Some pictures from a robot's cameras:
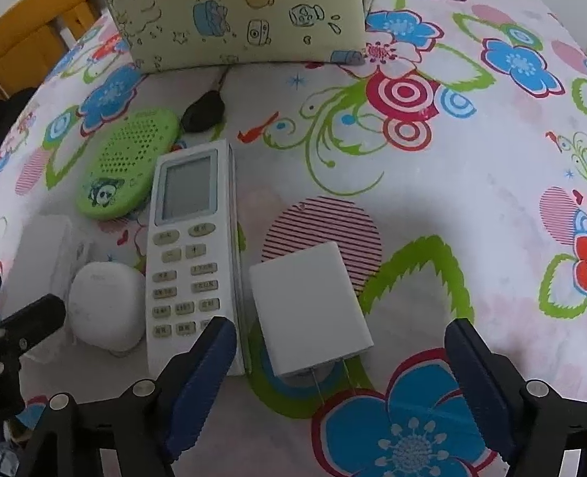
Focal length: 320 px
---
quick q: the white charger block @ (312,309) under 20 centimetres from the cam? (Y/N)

Y

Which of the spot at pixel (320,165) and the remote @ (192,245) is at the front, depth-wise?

the remote @ (192,245)

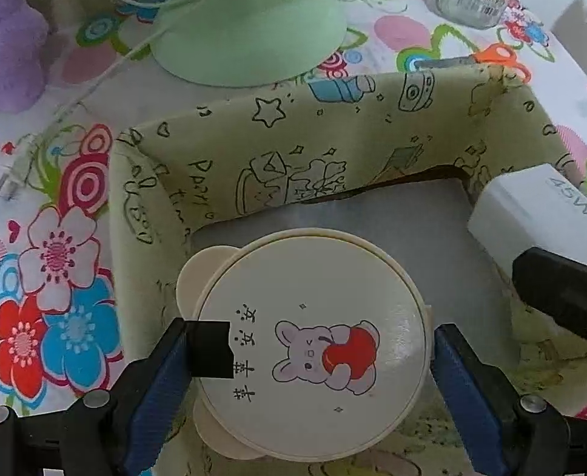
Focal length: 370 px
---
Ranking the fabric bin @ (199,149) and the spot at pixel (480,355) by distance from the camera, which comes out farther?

the spot at pixel (480,355)

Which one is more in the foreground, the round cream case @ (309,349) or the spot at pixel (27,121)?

the round cream case @ (309,349)

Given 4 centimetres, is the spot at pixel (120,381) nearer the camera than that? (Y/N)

N

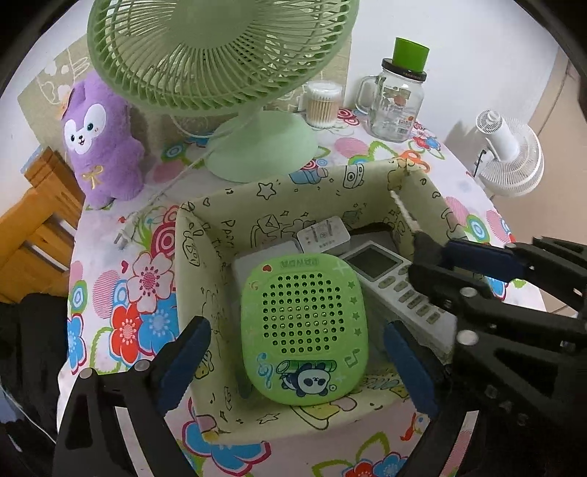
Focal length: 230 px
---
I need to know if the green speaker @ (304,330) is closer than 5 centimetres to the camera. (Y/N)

N

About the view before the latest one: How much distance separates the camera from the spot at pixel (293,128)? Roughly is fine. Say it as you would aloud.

fifteen centimetres

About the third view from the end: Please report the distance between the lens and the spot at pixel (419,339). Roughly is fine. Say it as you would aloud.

thirteen centimetres

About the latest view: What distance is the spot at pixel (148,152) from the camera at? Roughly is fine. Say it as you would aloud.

thirty-two centimetres

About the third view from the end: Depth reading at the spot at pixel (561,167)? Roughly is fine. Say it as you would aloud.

fifteen centimetres

